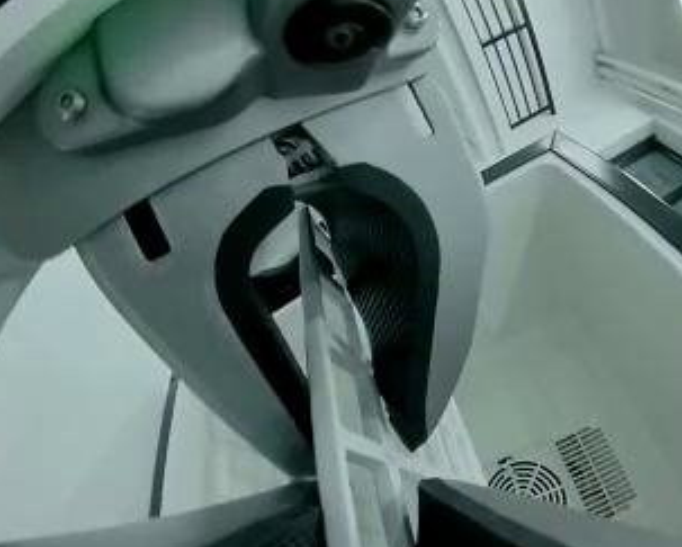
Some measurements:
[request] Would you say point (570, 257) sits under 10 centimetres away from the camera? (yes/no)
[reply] no
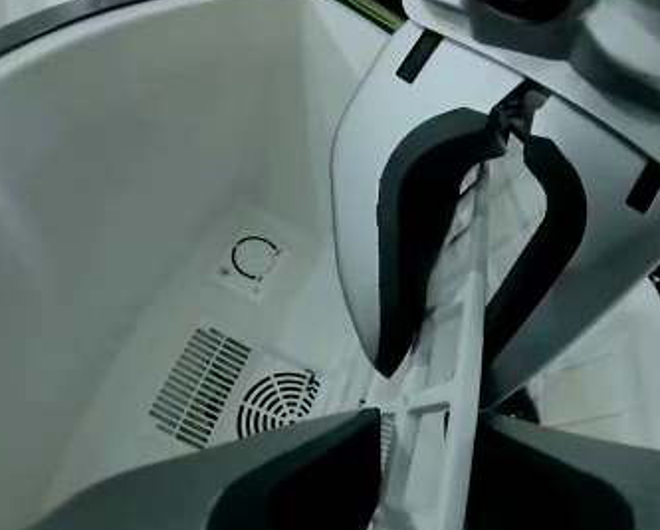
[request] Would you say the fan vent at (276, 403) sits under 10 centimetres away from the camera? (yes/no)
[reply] no
